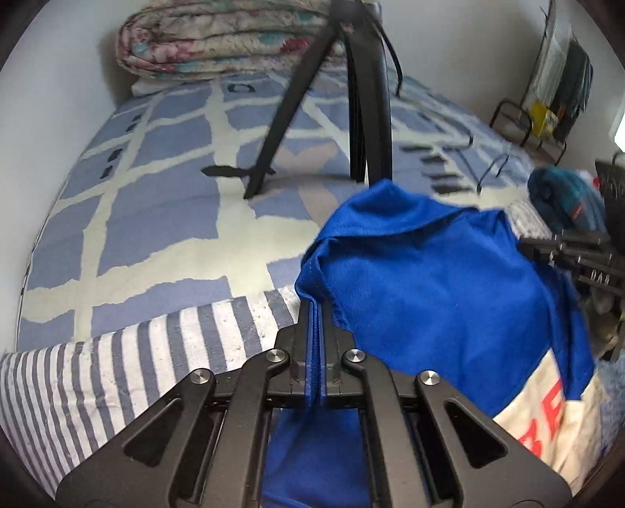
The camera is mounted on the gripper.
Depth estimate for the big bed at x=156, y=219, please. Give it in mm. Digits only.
180

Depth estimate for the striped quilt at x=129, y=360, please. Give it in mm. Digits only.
99

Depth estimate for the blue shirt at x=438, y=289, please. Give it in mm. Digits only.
146

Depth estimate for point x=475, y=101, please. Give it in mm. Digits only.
1266

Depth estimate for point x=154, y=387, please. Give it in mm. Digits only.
94

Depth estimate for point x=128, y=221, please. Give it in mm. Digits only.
176

